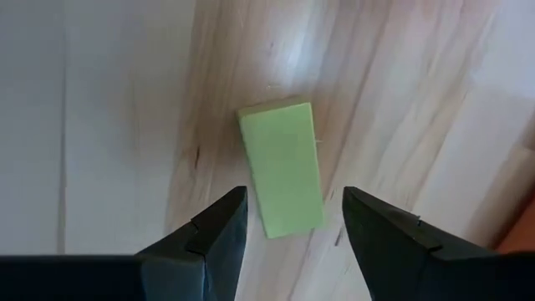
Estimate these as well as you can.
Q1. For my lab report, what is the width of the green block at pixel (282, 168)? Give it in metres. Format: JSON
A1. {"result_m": 0.029}

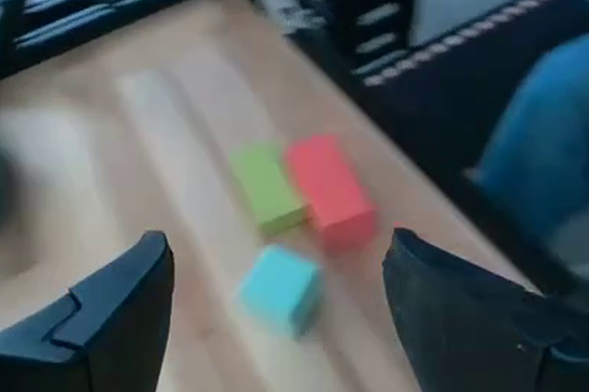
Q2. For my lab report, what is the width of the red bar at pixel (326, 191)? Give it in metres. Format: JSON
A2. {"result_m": 0.033}

